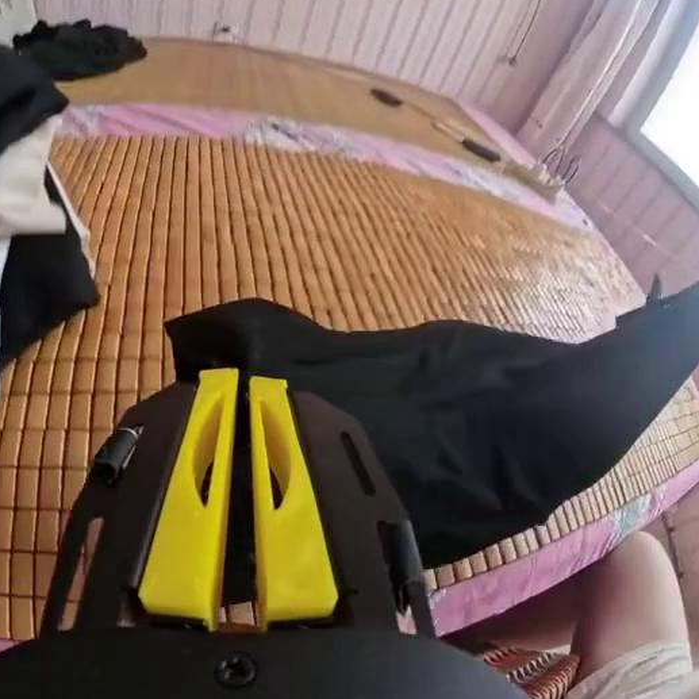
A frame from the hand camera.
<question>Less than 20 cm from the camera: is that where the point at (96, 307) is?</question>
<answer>nope</answer>
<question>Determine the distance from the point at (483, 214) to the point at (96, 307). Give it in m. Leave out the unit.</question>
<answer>0.968</answer>
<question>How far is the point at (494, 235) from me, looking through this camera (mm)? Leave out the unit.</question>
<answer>951</answer>
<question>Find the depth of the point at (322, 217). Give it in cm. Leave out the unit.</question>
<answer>70.2</answer>
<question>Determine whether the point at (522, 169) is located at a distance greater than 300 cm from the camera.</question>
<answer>nope</answer>
